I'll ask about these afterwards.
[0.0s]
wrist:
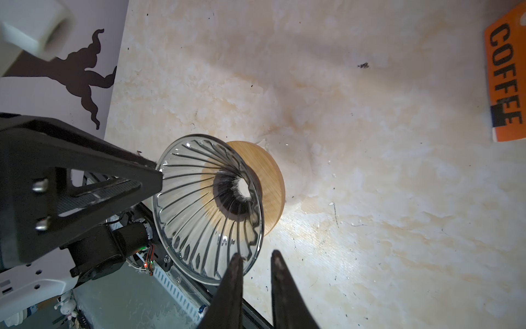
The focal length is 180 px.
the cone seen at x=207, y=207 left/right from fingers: left 0.049 m
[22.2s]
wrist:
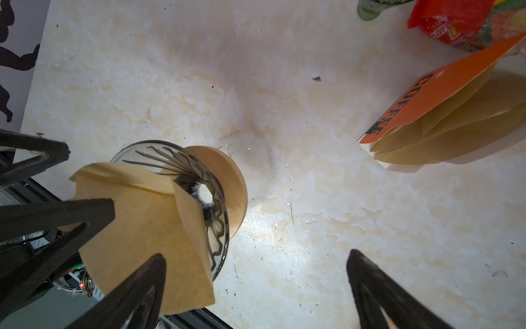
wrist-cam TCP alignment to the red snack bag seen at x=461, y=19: right 0.221 m, up 0.120 m
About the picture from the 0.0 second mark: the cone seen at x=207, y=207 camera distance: 0.196 m
